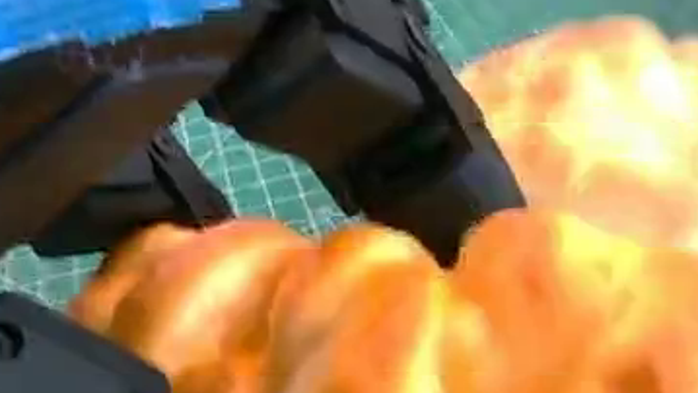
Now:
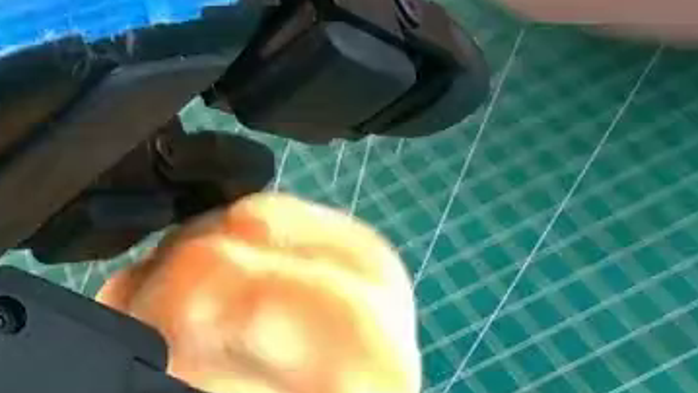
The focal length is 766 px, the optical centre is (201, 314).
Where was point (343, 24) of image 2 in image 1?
on the gripper
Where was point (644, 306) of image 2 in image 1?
out of view
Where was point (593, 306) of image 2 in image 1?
out of view
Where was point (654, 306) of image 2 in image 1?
out of view
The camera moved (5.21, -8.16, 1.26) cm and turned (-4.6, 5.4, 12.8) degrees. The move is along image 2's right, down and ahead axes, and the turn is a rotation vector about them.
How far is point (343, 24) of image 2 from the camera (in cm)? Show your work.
Same point in image 1: it moves with the camera, so can't triangulate
Depth by eye ≈ 9.9 cm
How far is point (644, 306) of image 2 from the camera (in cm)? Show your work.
Same point in image 1: out of view, so can't triangulate
Depth by eye ≈ 17.8 cm
